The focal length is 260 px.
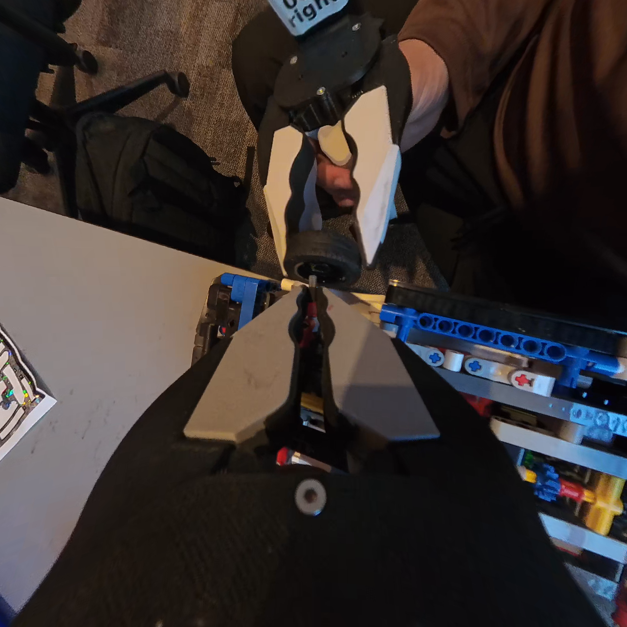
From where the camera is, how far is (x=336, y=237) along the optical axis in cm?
12.7

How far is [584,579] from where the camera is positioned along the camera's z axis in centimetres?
11.4

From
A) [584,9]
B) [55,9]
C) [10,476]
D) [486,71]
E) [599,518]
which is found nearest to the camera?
[599,518]

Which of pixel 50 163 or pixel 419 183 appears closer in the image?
pixel 419 183

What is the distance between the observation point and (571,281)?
10.41 inches

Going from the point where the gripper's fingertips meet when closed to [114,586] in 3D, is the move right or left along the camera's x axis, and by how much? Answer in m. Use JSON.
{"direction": "left", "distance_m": 0.030}

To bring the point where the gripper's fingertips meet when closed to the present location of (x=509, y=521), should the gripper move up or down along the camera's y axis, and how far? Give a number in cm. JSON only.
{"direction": "down", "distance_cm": 5.4}

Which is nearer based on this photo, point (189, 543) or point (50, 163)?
point (189, 543)

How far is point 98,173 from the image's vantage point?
0.49 metres

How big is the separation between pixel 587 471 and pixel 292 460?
134mm

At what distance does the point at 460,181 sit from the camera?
303 mm

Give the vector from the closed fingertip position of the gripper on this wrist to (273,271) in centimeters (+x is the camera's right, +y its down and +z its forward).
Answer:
(-13.6, -12.8, 75.2)

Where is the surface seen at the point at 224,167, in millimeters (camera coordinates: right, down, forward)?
(-308, -507, 914)

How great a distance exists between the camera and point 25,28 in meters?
0.48

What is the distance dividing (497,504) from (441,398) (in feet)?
0.08

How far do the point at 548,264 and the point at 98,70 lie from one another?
1.53 m

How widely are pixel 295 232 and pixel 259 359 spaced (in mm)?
102

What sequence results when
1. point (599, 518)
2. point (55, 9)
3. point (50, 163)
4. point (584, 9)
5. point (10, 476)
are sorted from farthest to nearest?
point (50, 163) > point (55, 9) > point (10, 476) > point (584, 9) > point (599, 518)

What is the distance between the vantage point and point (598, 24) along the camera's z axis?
0.16 metres

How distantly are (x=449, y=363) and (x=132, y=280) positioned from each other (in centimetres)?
23.9

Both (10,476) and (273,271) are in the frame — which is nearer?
(10,476)

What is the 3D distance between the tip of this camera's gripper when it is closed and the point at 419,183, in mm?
278

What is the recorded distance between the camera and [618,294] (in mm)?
248

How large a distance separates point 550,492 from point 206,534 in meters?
0.14

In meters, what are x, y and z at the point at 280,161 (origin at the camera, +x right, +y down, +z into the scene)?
(-0.021, -0.097, 0.168)

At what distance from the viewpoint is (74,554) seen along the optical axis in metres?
0.05

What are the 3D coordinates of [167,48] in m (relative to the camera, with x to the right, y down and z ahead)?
(-0.517, -0.936, 0.930)
